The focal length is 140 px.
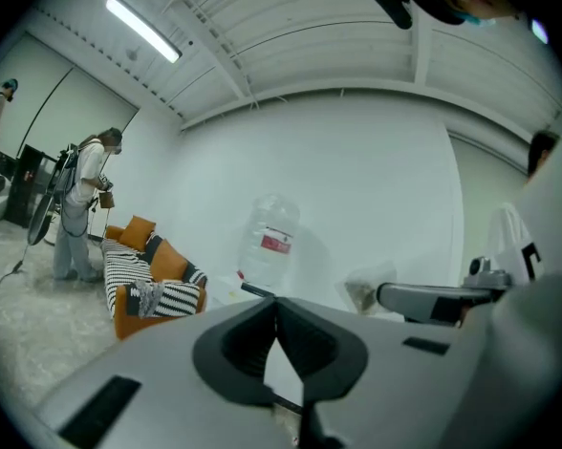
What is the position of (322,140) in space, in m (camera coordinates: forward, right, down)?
(1.063, 0.340, -0.684)

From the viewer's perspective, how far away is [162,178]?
7.059 feet

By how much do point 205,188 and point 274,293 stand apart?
4.313 ft

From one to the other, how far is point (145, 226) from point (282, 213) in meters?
2.125

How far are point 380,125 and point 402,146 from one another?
268 millimetres

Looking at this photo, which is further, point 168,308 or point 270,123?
point 270,123

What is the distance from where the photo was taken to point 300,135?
3.834ft

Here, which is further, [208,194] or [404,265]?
[208,194]

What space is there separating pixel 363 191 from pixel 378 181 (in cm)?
12.9

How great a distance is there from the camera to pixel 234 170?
1347 millimetres

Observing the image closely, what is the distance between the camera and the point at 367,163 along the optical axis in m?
0.874

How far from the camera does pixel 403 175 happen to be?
0.757 meters

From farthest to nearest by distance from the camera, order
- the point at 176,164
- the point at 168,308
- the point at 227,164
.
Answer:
the point at 176,164, the point at 227,164, the point at 168,308

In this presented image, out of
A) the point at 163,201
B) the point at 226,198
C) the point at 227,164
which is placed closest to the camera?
the point at 226,198

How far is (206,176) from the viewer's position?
1.519 metres

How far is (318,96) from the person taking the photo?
126.2 cm

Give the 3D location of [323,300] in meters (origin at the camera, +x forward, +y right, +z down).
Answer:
(0.738, 0.240, 0.427)

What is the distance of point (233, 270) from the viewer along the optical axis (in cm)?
102.1

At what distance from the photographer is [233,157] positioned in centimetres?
142.4

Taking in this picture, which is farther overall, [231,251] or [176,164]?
[176,164]

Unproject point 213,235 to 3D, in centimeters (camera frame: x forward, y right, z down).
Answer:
(120.2, -59.5, 9.7)

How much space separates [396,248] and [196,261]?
60.34 inches

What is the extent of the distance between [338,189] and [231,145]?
1325mm
